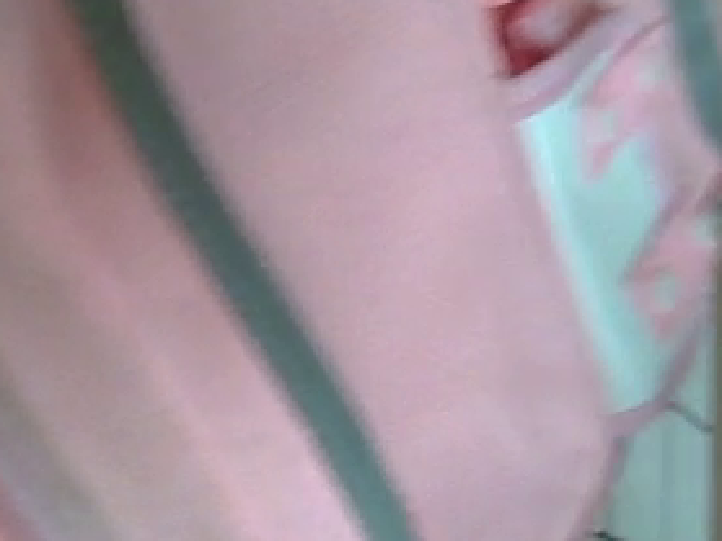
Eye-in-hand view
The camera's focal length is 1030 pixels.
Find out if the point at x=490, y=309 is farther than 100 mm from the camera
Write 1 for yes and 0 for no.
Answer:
1
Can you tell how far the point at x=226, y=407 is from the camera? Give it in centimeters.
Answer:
About 18.0 cm from the camera.
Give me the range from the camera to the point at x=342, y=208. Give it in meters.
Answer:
The camera is 0.201 m from the point at x=342, y=208.
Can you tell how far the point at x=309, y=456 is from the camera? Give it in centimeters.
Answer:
Looks like 19.5 cm.
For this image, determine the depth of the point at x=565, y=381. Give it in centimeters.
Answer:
Maybe 26.9 cm.
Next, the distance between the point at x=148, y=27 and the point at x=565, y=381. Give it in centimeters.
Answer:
Looks like 15.3 cm.
